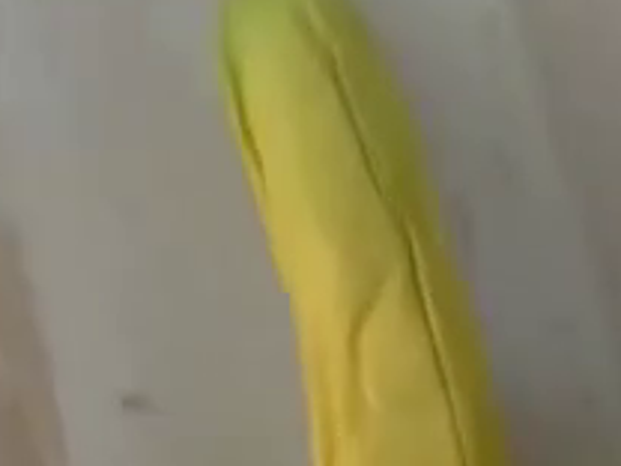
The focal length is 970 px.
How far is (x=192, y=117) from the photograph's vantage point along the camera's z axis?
0.171 m

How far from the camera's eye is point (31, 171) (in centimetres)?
17.3

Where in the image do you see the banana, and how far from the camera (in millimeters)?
(380, 455), 121 millimeters

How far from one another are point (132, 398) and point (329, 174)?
54mm

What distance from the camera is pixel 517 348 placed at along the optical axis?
15.4 cm

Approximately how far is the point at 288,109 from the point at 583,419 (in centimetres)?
6.7

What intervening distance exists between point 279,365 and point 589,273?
0.174 feet

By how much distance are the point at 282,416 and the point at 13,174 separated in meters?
0.063

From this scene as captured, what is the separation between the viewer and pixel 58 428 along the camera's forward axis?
0.528 ft

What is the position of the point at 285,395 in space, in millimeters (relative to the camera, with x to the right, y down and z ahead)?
(-4, 27, 157)

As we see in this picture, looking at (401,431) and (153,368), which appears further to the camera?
(153,368)

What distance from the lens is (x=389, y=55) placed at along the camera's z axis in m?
0.169

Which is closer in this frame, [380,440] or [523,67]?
[380,440]

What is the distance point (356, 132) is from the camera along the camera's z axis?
0.456ft

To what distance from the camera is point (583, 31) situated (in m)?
0.166

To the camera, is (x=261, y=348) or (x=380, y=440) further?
(x=261, y=348)

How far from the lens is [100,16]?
17.8 centimetres

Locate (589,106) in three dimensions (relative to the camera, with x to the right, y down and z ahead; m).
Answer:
(0.047, -0.021, 0.163)
